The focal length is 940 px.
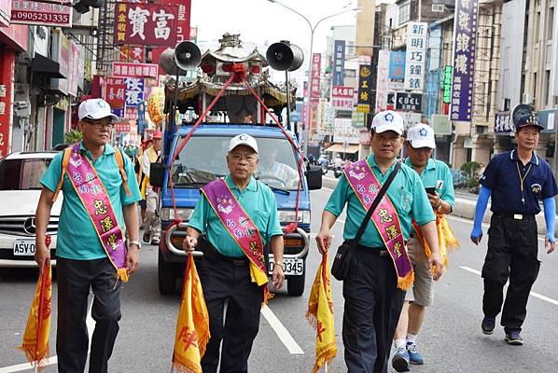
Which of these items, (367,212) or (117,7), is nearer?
(367,212)

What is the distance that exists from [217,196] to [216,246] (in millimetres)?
316

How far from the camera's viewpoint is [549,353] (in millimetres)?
7946

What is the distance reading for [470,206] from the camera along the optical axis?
25500 millimetres

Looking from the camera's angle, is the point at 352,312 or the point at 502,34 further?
the point at 502,34

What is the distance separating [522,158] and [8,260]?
19.3 feet

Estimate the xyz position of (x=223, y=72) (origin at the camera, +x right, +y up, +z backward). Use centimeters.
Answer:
(-74, 153, -1249)

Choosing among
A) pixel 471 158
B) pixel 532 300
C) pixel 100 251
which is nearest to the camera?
pixel 100 251

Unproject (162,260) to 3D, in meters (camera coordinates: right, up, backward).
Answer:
(-1.24, -0.79, -9.96)

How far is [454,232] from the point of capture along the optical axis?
20719 mm

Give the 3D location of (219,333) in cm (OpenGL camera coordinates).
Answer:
(-37, -91, -578)

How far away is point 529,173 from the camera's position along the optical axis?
8203 millimetres

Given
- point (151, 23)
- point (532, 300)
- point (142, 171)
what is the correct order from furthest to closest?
point (151, 23) > point (142, 171) > point (532, 300)

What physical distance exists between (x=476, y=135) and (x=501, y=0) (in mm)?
8794

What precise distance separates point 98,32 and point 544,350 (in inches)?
874

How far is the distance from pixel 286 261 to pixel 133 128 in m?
51.9

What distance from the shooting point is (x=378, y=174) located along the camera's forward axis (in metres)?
6.09

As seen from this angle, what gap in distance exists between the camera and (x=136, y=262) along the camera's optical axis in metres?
5.97

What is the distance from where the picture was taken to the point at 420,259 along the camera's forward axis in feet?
22.9

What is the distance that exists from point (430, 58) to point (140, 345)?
61.3 meters

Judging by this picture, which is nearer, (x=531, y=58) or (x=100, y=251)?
(x=100, y=251)

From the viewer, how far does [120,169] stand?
19.6ft

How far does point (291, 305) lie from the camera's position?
394 inches
